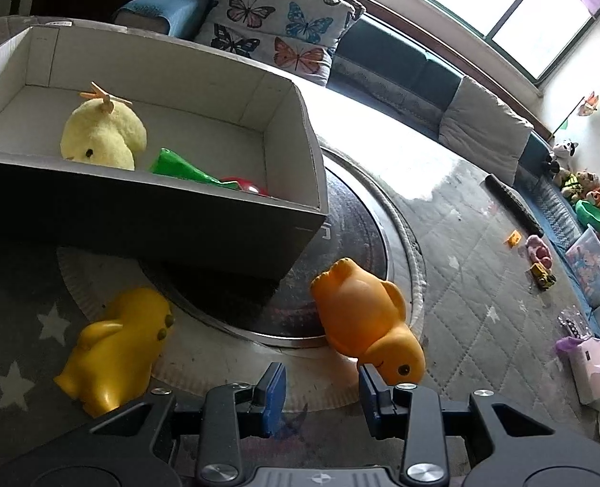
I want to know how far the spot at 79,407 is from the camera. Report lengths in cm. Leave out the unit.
13.8
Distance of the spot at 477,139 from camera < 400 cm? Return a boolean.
True
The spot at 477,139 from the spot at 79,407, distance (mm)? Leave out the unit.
2148
